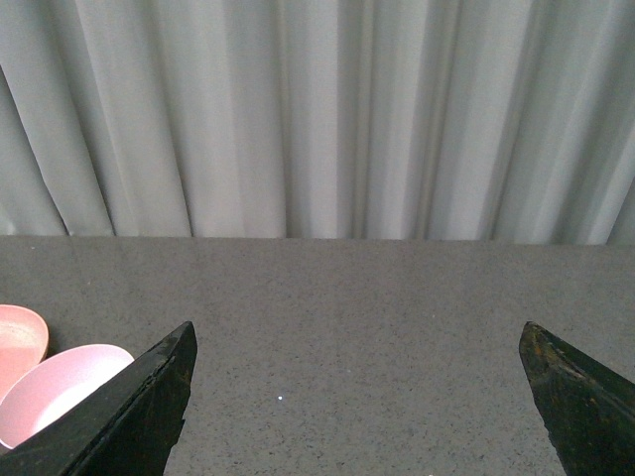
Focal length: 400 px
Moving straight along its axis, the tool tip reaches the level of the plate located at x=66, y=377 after 0.21 meters.
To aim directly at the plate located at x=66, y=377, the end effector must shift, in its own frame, down.
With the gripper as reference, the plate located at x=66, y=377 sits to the left.
